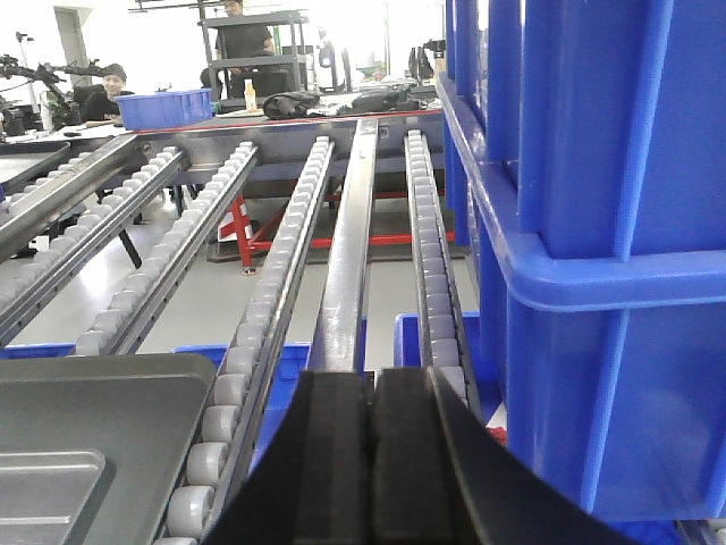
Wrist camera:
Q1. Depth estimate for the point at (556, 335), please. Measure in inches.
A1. Roughly 9.9 in from the viewpoint.

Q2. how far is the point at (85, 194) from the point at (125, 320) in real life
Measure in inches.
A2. They're about 24.0 in apart.

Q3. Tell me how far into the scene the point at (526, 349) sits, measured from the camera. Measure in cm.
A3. Estimated at 26.4 cm.

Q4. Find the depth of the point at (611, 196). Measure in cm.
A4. I'd say 21.2 cm.

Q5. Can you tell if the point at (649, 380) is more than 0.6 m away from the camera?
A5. No

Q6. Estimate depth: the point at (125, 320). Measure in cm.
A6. It's about 56.3 cm away.

